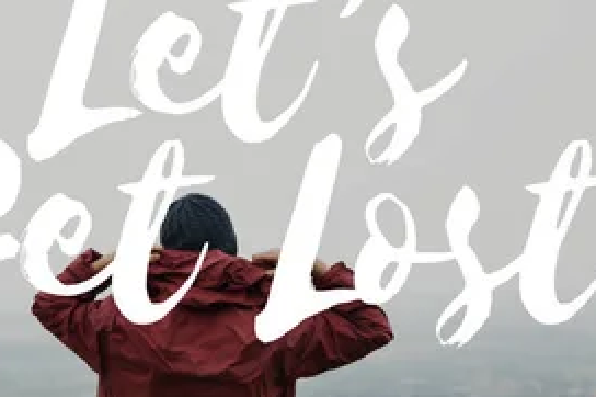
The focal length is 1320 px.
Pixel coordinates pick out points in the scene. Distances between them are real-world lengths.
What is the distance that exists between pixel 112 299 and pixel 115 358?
20 centimetres

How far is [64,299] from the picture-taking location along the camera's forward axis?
14.7ft

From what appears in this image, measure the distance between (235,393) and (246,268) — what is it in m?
0.41

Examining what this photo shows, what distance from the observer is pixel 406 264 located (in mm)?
7000

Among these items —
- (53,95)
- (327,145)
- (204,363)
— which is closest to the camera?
(204,363)

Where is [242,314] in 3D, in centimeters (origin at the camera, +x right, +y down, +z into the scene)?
(-18, 38, 430)

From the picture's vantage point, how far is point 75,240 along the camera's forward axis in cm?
617

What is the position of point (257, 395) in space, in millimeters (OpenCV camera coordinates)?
(-133, 642, 4291)

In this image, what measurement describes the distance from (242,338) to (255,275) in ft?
0.70

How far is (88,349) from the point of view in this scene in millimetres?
4388

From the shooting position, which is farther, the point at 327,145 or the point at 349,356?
the point at 327,145

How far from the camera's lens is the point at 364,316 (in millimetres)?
4470

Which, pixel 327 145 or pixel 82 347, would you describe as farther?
pixel 327 145

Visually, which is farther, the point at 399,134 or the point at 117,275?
the point at 399,134

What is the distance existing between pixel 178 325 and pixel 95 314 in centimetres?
30

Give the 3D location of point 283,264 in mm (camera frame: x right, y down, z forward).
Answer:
(-50, 225, 4517)

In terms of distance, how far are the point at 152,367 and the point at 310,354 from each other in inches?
20.6

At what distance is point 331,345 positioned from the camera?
437 cm

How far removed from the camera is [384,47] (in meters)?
10.6

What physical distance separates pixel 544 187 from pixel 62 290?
468 centimetres

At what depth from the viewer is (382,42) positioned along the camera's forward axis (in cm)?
1057

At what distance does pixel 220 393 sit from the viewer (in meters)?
4.27

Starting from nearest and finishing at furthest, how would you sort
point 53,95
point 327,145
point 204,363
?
point 204,363
point 327,145
point 53,95
